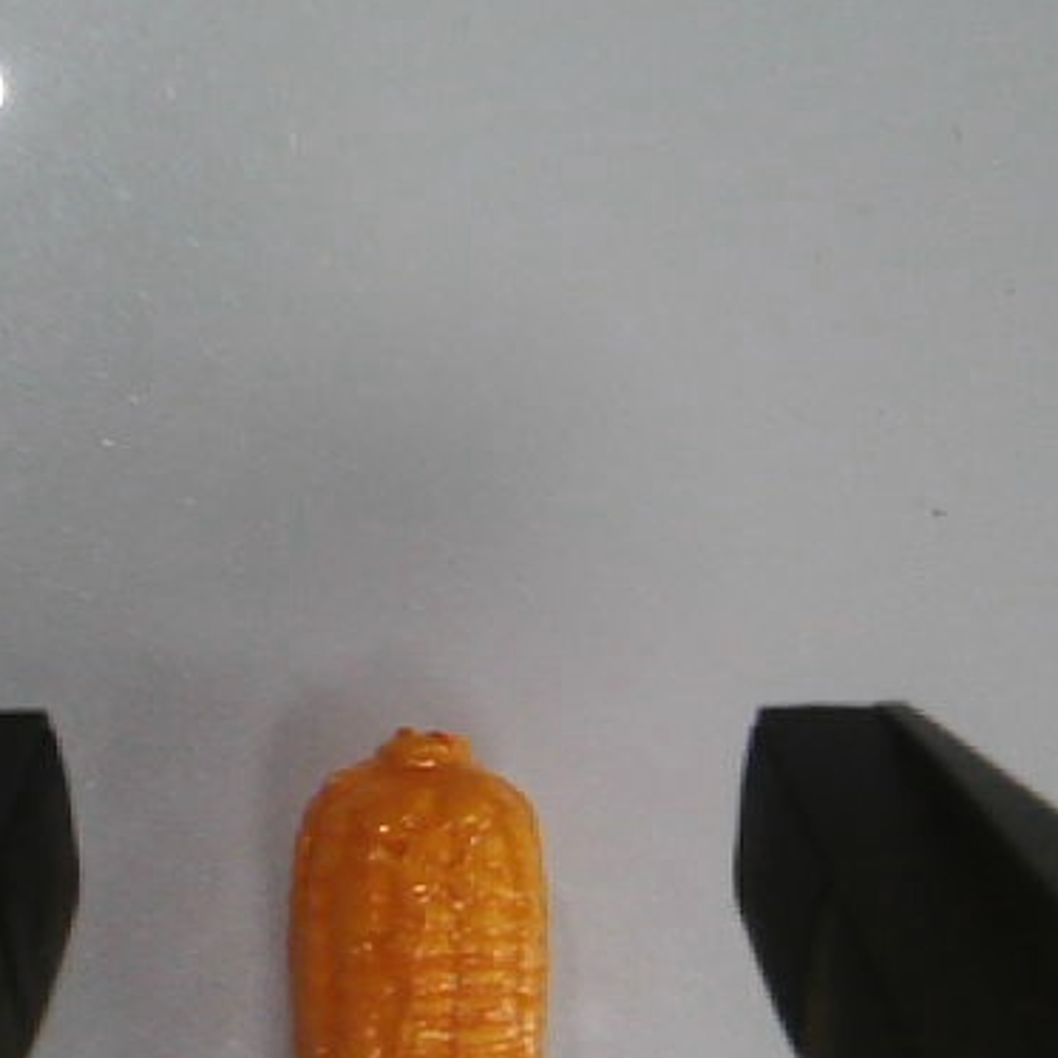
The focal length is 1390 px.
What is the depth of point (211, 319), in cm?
29.2
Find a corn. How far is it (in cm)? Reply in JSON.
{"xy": [421, 968], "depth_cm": 21.9}
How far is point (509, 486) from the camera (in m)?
0.29
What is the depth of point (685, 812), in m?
0.27
